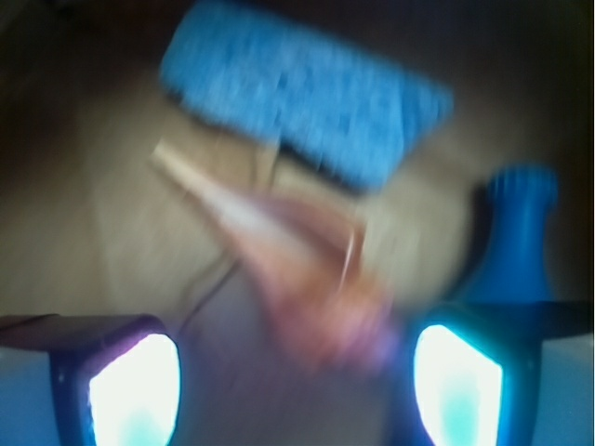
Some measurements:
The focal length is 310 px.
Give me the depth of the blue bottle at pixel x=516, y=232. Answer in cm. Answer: Approximately 10.0 cm.
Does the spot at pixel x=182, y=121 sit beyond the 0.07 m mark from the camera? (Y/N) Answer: Y.
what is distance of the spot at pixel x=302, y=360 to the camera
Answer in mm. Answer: Close to 102 mm.
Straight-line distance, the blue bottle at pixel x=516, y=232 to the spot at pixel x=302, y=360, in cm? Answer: Best guess: 8.5 cm.
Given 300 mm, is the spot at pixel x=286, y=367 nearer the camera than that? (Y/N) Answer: Y.
